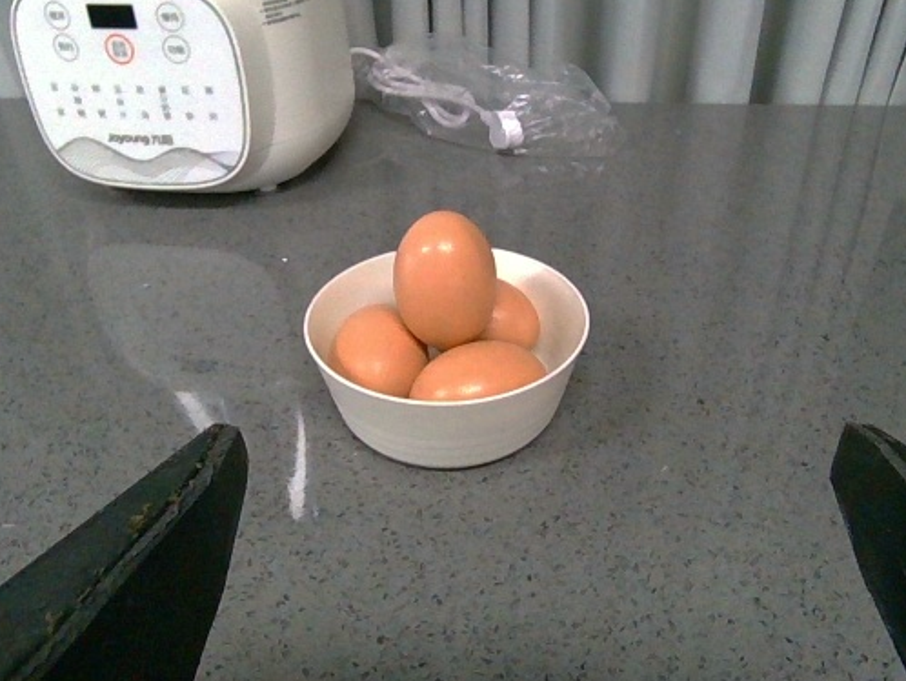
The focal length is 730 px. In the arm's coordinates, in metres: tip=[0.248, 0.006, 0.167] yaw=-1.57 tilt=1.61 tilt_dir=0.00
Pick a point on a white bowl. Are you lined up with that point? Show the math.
White bowl: at (448, 423)
Where the gripper would land if lowered straight down: below the picture
Error right in the picture ≈ -0.018 m
Error up in the picture ≈ 0.131 m
Picture right, in the arm's axes = (cos(yaw), sin(yaw)) = (cos(-1.57), sin(-1.57)) = (0.001, -1.000)
Picture up, in the arm's axes = (-sin(yaw), cos(yaw)) = (1.000, 0.001)
Move = error right * picture right + error up * picture up = -0.018 * (0.001, -1.000) + 0.131 * (1.000, 0.001) = (0.131, 0.018) m
Target = tip + move = (0.248, 0.006) + (0.131, 0.018) = (0.379, 0.024) m
Length of the move = sqrt(0.131^2 + 0.018^2) = 0.132 m
Lined up (within 0.02 m)? 0.132 >= 0.02, so no
